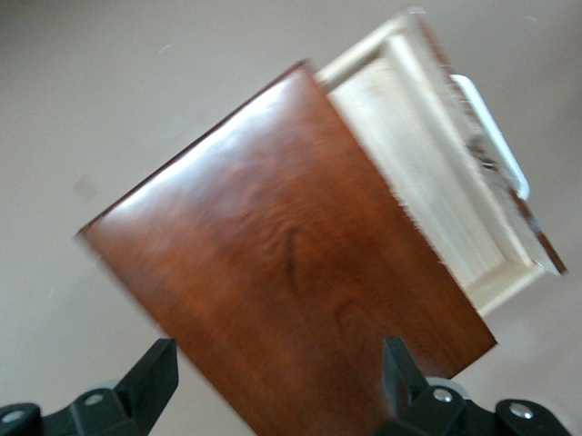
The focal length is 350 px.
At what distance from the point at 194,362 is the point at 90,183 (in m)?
0.322

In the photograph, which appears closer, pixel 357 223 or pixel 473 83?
pixel 357 223

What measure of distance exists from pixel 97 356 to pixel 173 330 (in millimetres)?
310

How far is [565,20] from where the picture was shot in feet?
1.703

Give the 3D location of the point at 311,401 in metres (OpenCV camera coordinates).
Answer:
(0.018, 0.182, 0.356)

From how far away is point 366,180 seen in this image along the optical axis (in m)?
0.323

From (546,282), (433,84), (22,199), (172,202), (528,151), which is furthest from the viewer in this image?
(546,282)

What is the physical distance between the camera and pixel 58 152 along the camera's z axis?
49.6 centimetres

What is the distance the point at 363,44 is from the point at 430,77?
0.260 feet

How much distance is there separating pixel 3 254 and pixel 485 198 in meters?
0.660

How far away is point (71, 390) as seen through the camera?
0.553 metres

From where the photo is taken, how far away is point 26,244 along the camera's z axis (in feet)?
1.684

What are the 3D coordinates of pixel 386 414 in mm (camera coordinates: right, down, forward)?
(98, 202, 367)

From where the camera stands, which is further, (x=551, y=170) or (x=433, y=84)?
(x=551, y=170)

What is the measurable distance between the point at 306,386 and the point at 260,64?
420 millimetres

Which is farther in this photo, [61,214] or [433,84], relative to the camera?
[61,214]

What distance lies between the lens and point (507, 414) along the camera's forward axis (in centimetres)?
9.5

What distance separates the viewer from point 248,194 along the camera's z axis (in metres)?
0.317

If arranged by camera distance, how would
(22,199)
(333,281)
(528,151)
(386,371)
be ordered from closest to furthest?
(386,371) → (333,281) → (22,199) → (528,151)

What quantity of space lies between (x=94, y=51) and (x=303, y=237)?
40.5cm

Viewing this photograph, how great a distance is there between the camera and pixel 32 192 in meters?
0.502

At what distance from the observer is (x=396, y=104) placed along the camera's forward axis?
0.410 metres

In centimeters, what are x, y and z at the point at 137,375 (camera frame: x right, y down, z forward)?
(-5.4, 5.3, 12.1)
